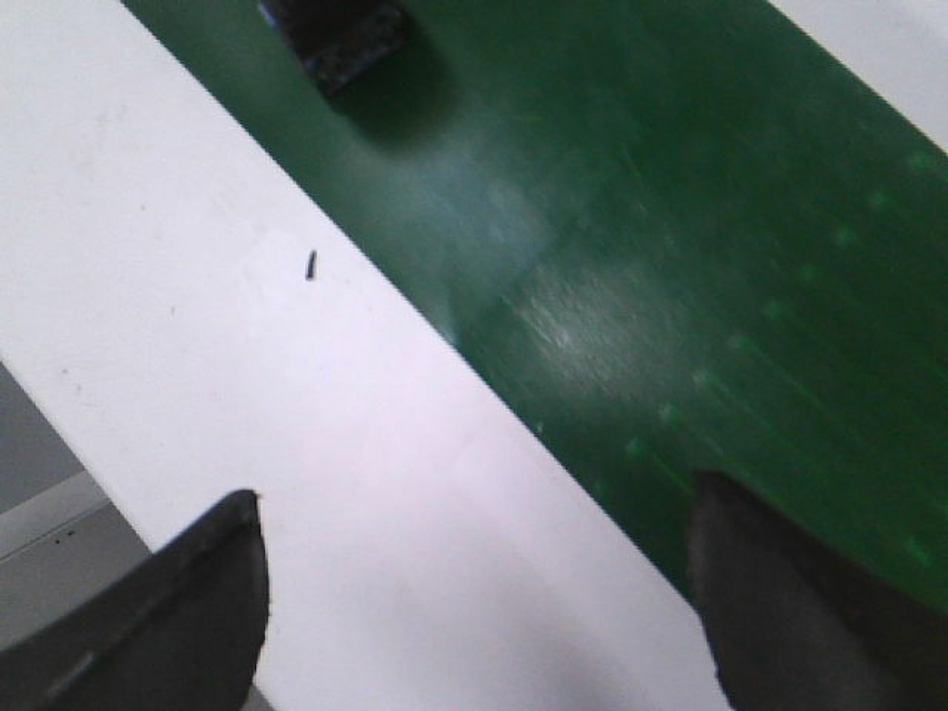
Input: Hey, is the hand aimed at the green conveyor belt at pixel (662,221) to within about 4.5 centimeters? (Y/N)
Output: N
